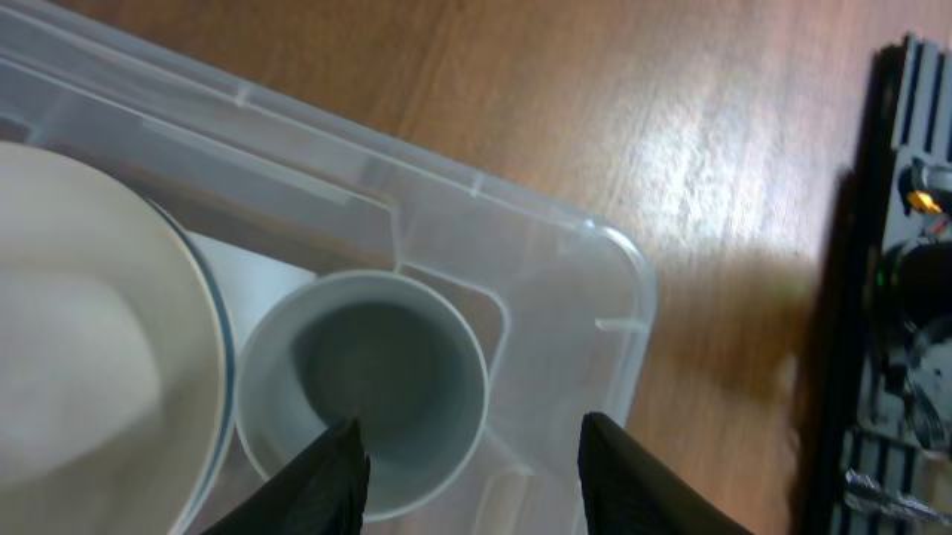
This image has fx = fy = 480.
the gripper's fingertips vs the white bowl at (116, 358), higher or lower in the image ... lower
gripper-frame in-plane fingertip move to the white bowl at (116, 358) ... left by 17 centimeters, down by 7 centimeters
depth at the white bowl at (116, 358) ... 23 centimeters
